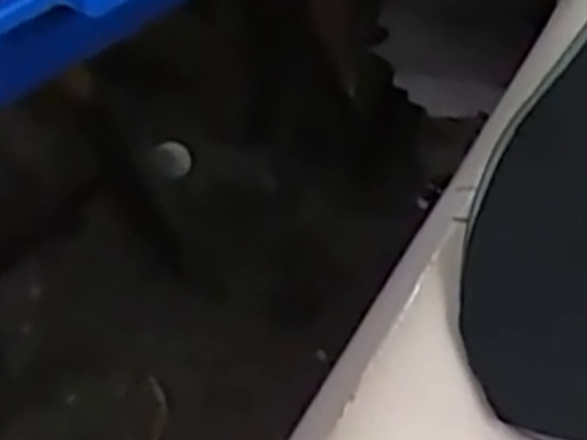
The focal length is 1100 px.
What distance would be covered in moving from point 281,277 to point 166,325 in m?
0.20

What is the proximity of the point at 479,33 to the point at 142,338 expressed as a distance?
50.3 centimetres

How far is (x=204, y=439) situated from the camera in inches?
43.64

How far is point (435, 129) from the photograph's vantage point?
49.71 inches

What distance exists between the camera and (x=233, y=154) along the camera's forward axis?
4.527ft

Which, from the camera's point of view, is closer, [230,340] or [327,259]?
[230,340]

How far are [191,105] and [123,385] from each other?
1.288 feet

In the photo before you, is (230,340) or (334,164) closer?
(230,340)

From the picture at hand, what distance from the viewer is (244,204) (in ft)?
4.46

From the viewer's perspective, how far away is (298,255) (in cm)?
133.2

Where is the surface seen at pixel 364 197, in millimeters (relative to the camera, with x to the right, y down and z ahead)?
(87, -28, 1350)

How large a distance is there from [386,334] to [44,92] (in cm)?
66.4

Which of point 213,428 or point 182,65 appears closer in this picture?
point 213,428

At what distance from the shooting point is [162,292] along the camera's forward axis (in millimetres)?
1176

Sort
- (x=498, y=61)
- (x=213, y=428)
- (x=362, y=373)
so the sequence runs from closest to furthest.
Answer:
(x=362, y=373) → (x=213, y=428) → (x=498, y=61)

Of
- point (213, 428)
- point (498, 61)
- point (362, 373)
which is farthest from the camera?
point (498, 61)

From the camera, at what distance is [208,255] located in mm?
1326

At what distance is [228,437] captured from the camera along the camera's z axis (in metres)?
1.10

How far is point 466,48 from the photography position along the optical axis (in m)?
1.25

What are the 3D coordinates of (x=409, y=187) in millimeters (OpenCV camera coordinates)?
(141, -39, 1322)

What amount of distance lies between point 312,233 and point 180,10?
1.031 feet

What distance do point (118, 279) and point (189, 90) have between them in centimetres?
30.9

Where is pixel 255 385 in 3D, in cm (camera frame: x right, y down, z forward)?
(-3.8, 16.9, 113.4)
